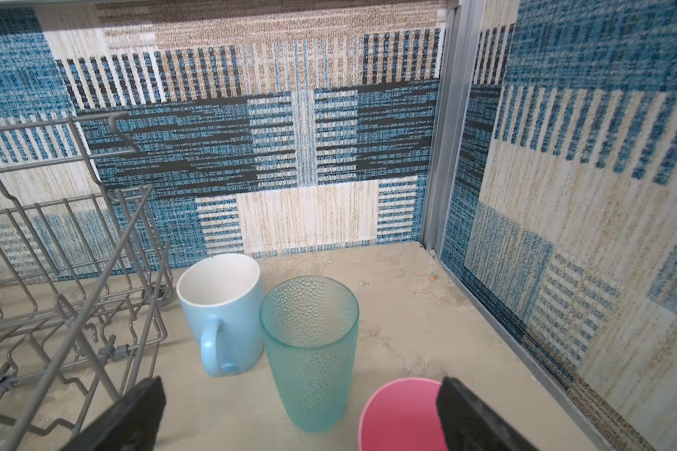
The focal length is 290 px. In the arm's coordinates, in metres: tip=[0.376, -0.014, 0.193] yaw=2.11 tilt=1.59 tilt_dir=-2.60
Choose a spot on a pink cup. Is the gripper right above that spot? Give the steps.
Pink cup: pixel (398, 423)
Spot straight below the gripper: below the image
Offset right in the image ≈ 0.059 m
Offset up in the image ≈ 0.056 m
Image right, in the arm's axes = (cos(yaw), sin(yaw)) = (cos(2.11), sin(2.11)) = (-0.513, 0.858)
Image up, in the arm's axes = (-sin(yaw), cos(yaw)) = (-0.858, -0.513)
Move = offset right · image right + offset up · image up = 0.059 · (-0.513, 0.858) + 0.056 · (-0.858, -0.513) = (-0.078, 0.022) m
Goal = tip + move = (0.376, -0.014) + (-0.078, 0.022) = (0.298, 0.008) m
Length of the move = √((-0.078)² + 0.022²) = 0.081 m
Lined up (within 0.02 m)? 0.081 ≥ 0.02, so no
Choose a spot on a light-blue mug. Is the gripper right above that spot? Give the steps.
Light-blue mug: pixel (221, 309)
Spot straight below the gripper: below the image
Offset right in the image ≈ -0.075 m
Offset up in the image ≈ 0.140 m
Image right, in the arm's axes = (cos(yaw), sin(yaw)) = (cos(2.11), sin(2.11)) = (-0.513, 0.858)
Image up, in the arm's axes = (-sin(yaw), cos(yaw)) = (-0.858, -0.513)
Move = offset right · image right + offset up · image up = -0.075 · (-0.513, 0.858) + 0.140 · (-0.858, -0.513) = (-0.082, -0.136) m
Goal = tip + move = (0.376, -0.014) + (-0.082, -0.136) = (0.294, -0.150) m
Length of the move = √((-0.082)² + (-0.136)²) = 0.159 m
Lined up (within 0.02 m)? 0.159 ≥ 0.02, so no
